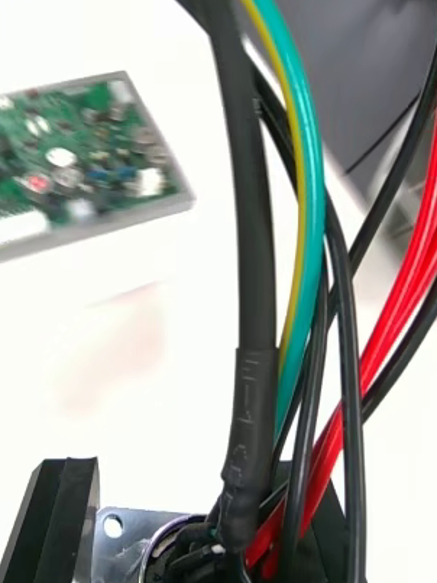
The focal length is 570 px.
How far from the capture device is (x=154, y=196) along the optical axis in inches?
18.79

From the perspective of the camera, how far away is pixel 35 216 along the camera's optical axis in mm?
444

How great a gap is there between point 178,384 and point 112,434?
0.255ft

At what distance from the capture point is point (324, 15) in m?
2.094

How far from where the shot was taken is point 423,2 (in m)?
2.276

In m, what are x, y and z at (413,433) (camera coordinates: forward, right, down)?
(0.590, 0.192, 0.138)

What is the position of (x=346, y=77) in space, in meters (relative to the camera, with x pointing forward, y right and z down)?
(1.932, 0.450, -0.753)

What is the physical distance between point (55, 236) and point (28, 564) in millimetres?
383

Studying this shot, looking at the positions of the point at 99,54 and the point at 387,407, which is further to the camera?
the point at 99,54

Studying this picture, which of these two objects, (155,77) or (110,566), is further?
(155,77)

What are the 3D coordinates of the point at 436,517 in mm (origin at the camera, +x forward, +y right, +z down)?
(555, 199, 205)

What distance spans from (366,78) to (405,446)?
167.6cm

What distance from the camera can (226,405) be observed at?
55.8 centimetres

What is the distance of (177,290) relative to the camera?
604 mm

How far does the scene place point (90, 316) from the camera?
56.9 centimetres

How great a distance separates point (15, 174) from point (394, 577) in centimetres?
47.1

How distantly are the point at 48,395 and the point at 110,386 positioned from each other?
0.057 meters

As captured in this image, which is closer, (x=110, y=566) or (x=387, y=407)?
(x=110, y=566)

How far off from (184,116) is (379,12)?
6.030 feet

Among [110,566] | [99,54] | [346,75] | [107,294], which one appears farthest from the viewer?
[346,75]

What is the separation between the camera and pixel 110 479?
505 millimetres

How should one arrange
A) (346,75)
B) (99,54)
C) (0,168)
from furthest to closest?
1. (346,75)
2. (99,54)
3. (0,168)

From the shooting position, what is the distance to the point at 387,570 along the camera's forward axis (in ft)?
1.718
